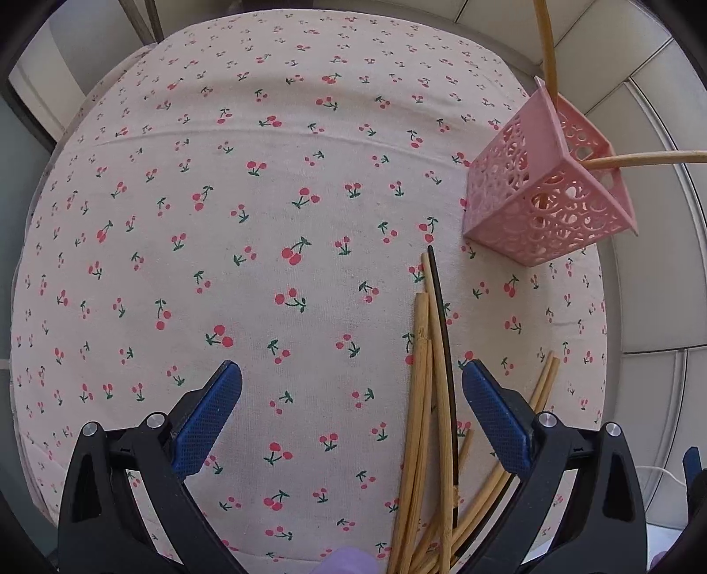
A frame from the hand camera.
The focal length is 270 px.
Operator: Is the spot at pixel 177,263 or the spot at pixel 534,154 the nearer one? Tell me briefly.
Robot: The spot at pixel 534,154 is the nearer one.
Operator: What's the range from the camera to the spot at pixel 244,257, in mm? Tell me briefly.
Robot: Roughly 149mm from the viewpoint.
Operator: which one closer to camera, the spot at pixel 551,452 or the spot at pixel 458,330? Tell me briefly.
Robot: The spot at pixel 551,452 sits closer.
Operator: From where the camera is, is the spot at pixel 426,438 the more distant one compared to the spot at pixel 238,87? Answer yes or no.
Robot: no
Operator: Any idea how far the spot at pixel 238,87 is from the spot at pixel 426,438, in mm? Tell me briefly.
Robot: Roughly 296mm in a straight line.
